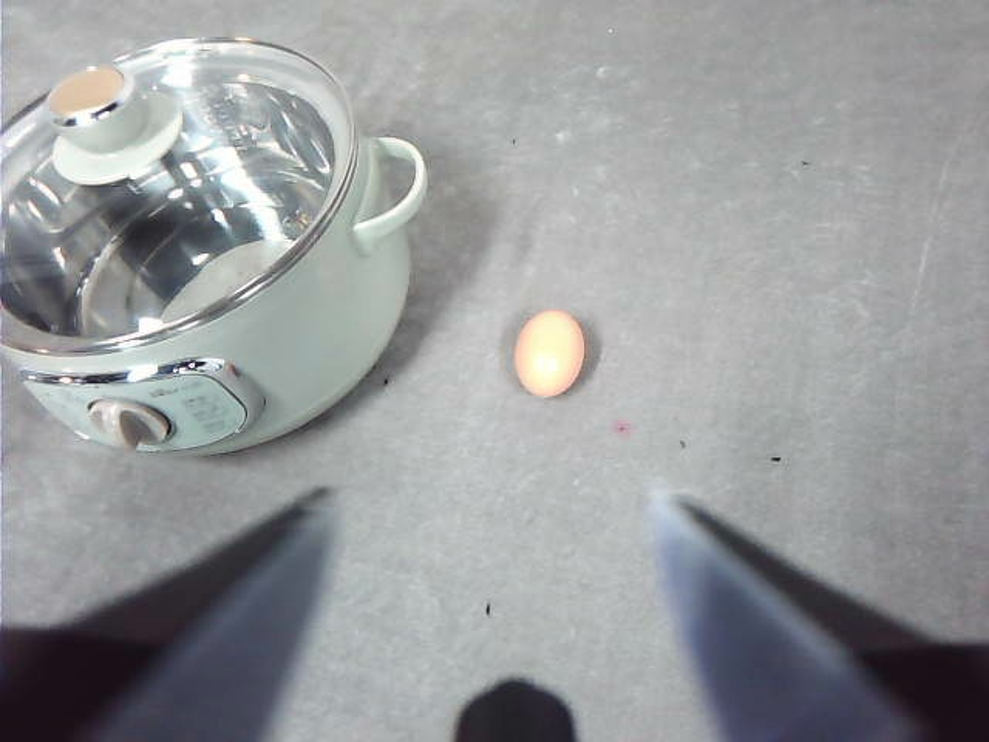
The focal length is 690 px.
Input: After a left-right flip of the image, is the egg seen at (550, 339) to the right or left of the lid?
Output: left
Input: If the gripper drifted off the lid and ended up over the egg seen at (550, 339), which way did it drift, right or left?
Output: right
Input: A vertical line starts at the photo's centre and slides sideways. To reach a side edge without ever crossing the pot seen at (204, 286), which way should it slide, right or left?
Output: right
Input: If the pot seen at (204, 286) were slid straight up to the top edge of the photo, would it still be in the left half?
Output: yes
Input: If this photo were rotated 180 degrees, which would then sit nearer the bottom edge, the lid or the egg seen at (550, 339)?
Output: the lid
